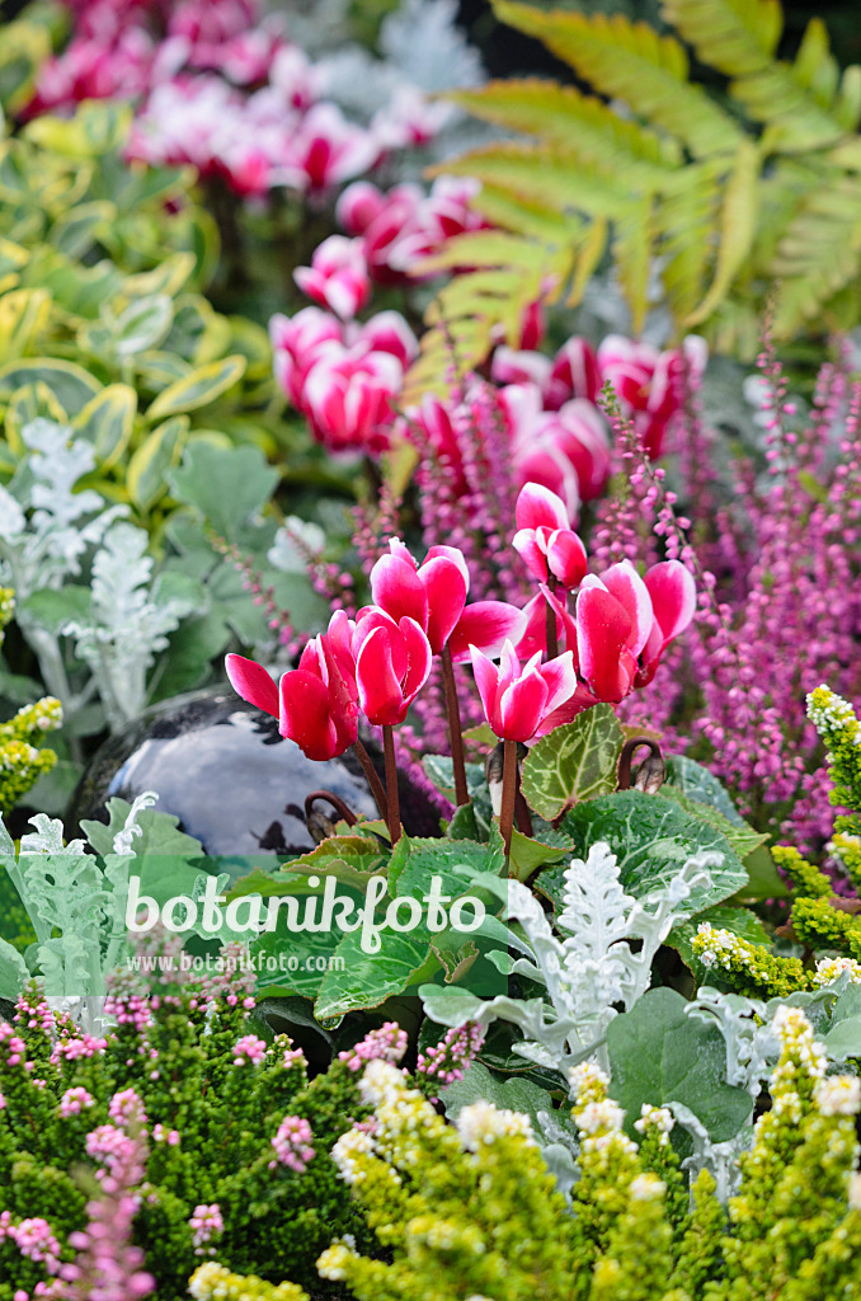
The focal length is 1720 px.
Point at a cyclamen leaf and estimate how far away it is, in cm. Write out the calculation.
Location: (649, 846)
Edges: (563, 822), (746, 874)
Apparent size = sqrt((746 - 563)^2 + (874 - 822)^2) = 190 px
Physical size: about 5.8 cm
Distance = focal length * physical size / apparent size = 1720 * 5.8 / 190 = 52.5 cm
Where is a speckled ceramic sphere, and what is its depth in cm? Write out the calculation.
Location: (230, 775)
Edges: (95, 755), (436, 809)
Apparent size = sqrt((436 - 95)^2 + (809 - 755)^2) = 345 px
Physical size: about 12.2 cm
Distance = focal length * physical size / apparent size = 1720 * 12.2 / 345 = 60.8 cm
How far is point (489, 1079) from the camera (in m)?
0.51
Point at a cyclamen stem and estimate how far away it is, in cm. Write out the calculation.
Location: (453, 728)
Edges: (446, 646), (464, 803)
Apparent size = sqrt((464 - 446)^2 + (803 - 646)^2) = 158 px
Physical size: about 5.0 cm
Distance = focal length * physical size / apparent size = 1720 * 5.0 / 158 = 54.4 cm
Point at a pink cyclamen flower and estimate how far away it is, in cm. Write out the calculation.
Location: (441, 601)
Edges: (377, 560), (516, 639)
Apparent size = sqrt((516 - 377)^2 + (639 - 560)^2) = 160 px
Physical size: about 4.7 cm
Distance = focal length * physical size / apparent size = 1720 * 4.7 / 160 = 50.5 cm
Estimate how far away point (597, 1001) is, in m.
0.49
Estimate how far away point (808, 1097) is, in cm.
44.1
